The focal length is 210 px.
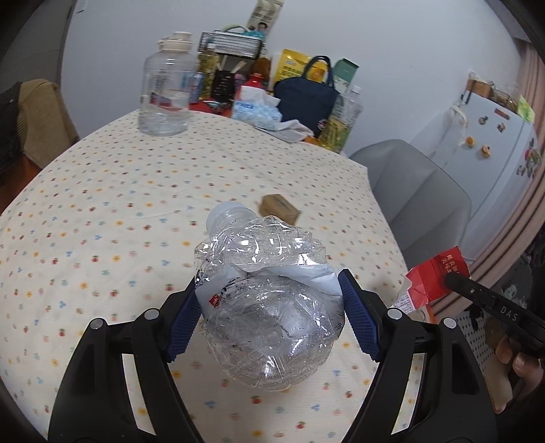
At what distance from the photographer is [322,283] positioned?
0.311 ft

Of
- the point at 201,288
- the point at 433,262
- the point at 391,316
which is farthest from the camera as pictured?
the point at 433,262

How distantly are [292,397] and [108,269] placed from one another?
20.5 cm

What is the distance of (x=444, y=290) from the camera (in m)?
0.154

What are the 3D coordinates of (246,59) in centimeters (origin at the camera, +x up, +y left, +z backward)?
(65.2, 10.6, -67.8)

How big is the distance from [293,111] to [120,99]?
1023 mm

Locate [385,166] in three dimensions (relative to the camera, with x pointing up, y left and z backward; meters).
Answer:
(0.178, -0.386, -0.625)

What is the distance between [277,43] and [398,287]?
3.345ft

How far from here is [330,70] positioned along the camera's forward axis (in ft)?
2.068

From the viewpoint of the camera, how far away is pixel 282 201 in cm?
27.7

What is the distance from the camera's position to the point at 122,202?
21.8cm

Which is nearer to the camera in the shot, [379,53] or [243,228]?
[243,228]

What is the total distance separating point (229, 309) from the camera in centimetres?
8.6

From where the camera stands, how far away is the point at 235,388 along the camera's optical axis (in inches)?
4.82

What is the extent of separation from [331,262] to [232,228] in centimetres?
19.3

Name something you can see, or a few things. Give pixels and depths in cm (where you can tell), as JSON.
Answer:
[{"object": "navy bag", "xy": [306, 99], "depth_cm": 59.3}, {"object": "flowered tablecloth", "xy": [102, 204], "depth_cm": 20.2}, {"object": "crushed clear bottle", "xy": [265, 307]}, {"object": "tissue pack", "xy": [255, 109], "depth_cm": 52.6}]

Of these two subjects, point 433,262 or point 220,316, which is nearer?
point 220,316

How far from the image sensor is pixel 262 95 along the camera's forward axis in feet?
1.726
